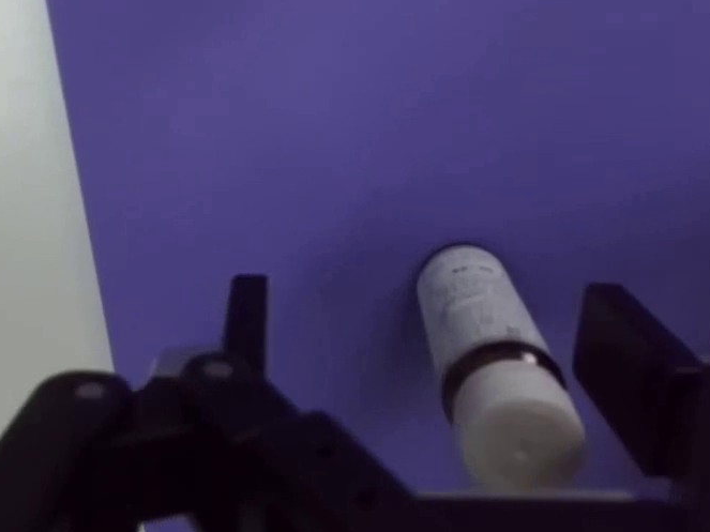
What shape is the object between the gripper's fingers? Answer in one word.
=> Cylindrical
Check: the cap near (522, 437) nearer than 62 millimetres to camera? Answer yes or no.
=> no
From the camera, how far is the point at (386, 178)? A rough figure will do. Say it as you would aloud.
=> two hundred five millimetres
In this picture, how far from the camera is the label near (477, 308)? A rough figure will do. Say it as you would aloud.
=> one hundred seventy-one millimetres
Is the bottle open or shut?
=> The bottle is shut, with its cap on.
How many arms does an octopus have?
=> Eight arms
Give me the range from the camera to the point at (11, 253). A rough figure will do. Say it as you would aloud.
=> two hundred thirteen millimetres
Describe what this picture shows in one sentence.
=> A small bottle with a white cap and a pale label is on a purple surface between the dark fingers of a gripper.
